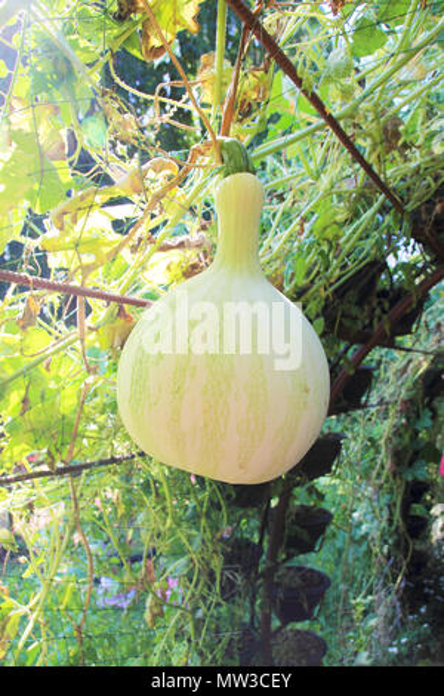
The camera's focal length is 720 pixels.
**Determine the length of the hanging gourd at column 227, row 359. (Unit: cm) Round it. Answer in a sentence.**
The true length of the hanging gourd at column 227, row 359, not its pixel size, is 28cm.

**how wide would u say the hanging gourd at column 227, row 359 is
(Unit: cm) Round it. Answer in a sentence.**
The true width of the hanging gourd at column 227, row 359 is 17cm.

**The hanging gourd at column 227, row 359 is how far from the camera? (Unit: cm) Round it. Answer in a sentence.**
The distance from the camera to the hanging gourd at column 227, row 359 is 58cm.

